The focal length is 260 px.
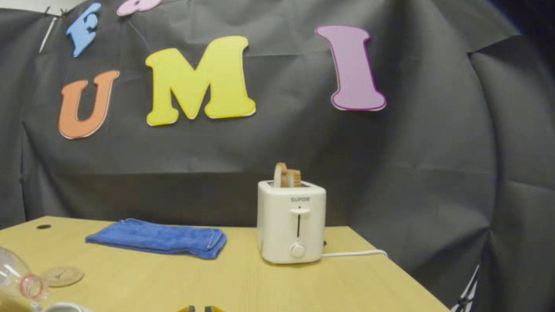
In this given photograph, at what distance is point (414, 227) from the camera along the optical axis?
23.84 inches

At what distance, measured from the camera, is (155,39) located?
771 mm

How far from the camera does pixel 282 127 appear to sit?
0.668m

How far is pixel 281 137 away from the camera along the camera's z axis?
0.671 metres

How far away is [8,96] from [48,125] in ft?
1.162

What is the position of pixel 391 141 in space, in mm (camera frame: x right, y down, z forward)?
(312, -58, 628)

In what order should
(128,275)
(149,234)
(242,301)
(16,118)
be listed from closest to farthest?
(242,301) → (128,275) → (149,234) → (16,118)

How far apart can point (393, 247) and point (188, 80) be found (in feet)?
2.719

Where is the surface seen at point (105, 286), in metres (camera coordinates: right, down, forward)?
(-0.270, 0.237, 0.278)

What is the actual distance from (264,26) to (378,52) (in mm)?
354

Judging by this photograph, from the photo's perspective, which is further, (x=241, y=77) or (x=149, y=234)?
(x=241, y=77)

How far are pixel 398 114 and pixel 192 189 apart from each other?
0.642 metres

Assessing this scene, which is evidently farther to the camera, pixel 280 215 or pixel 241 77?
pixel 241 77

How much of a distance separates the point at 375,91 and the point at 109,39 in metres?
1.041

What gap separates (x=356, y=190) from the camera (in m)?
0.664

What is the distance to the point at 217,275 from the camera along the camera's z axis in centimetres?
38.3

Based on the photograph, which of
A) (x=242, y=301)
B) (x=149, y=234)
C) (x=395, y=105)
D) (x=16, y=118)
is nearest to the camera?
(x=242, y=301)

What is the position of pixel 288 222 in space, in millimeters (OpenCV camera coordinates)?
(24, 134, 440)

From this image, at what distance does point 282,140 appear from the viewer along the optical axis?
0.671m

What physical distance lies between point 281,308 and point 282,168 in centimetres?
33.4

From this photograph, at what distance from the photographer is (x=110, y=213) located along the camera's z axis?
69.9 centimetres

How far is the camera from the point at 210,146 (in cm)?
70.6

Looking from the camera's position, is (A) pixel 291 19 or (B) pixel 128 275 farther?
(A) pixel 291 19
